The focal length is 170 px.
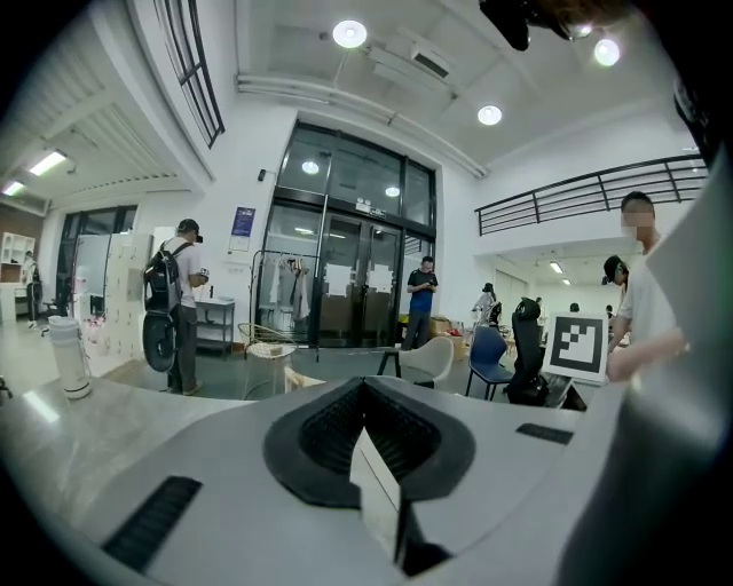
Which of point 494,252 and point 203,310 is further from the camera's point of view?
point 494,252

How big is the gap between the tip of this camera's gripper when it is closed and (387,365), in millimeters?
2554

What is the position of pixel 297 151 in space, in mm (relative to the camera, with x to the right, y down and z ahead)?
(-1253, -2756, 2666)

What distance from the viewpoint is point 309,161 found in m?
2.76

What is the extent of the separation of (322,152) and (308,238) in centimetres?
187.9

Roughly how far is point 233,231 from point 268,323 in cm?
153.2

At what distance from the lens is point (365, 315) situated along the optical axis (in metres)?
3.24

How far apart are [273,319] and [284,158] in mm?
2939

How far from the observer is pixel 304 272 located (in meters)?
2.29

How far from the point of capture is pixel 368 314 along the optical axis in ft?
10.69

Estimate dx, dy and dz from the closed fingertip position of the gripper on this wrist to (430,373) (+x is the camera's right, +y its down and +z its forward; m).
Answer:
(0.458, 0.497, 0.970)

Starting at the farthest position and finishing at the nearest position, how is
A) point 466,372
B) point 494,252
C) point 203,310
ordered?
point 494,252
point 466,372
point 203,310

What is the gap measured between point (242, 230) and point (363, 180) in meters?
2.51

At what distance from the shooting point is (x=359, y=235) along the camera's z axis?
313.0 cm

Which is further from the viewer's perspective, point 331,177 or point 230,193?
point 331,177

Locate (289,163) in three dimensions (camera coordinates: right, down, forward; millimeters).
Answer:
(-1360, -2447, 2631)

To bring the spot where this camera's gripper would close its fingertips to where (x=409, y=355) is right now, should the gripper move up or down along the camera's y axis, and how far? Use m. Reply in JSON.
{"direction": "down", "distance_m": 0.408}

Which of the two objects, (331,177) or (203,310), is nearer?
(203,310)

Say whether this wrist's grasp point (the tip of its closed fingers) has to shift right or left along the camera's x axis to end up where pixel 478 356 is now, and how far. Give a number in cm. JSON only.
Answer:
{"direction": "right", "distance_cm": 116.7}

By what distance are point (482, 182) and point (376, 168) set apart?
10.256 feet

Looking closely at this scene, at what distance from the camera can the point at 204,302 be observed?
69.65 inches

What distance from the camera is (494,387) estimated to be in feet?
4.90

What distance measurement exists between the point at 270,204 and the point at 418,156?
3.49 m

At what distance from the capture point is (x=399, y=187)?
351.8 centimetres

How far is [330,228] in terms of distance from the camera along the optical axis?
292.8 cm

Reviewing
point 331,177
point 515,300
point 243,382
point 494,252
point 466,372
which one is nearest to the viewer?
point 243,382

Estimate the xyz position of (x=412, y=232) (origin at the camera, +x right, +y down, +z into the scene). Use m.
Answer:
(1.110, -1.338, 3.585)
